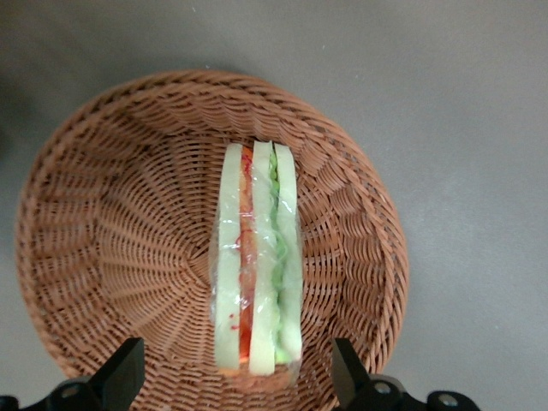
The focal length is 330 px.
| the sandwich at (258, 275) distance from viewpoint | 18.2 cm |
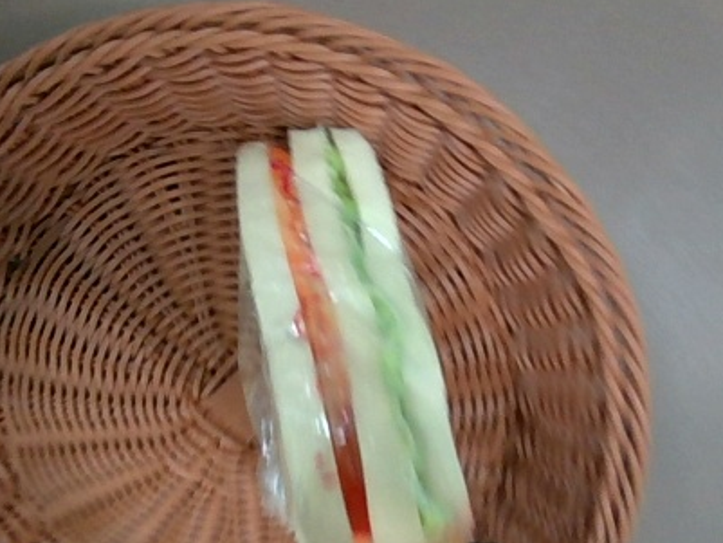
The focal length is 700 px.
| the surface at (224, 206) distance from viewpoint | 26.7 cm |
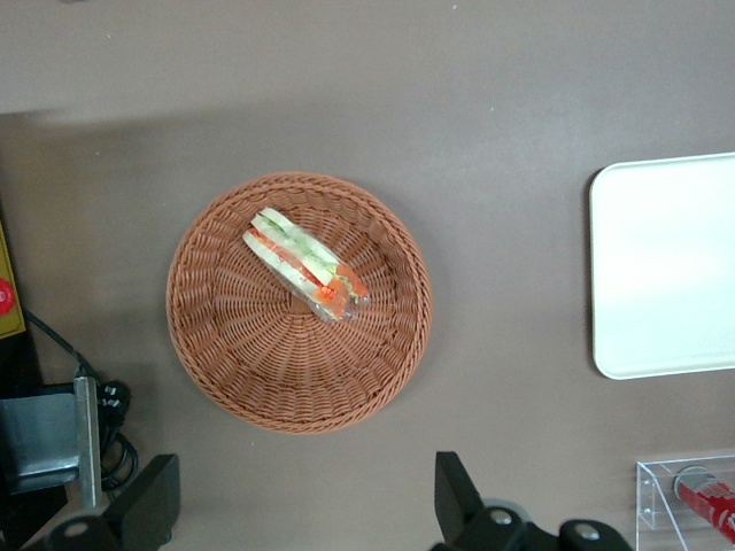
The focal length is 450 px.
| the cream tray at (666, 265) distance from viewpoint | 54.5 cm |
